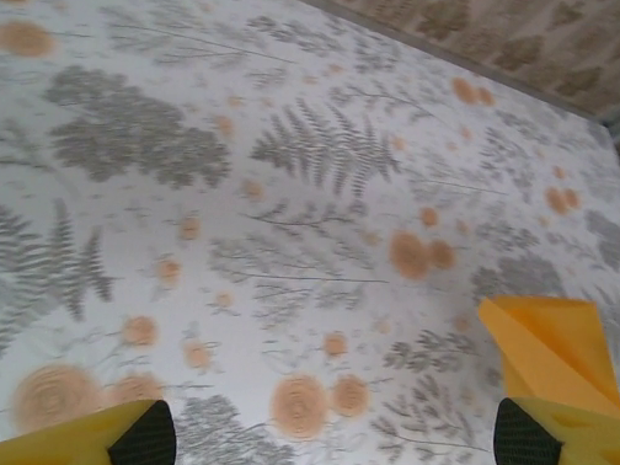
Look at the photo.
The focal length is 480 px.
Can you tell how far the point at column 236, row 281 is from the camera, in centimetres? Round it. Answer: Around 34 cm
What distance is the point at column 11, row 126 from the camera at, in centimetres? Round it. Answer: Around 30 cm
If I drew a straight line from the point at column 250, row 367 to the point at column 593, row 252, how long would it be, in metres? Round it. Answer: Around 0.49 m
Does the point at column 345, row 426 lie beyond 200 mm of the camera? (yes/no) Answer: Yes
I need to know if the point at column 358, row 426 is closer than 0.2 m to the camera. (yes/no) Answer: No
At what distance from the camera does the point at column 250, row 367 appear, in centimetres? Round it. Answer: Around 32 cm
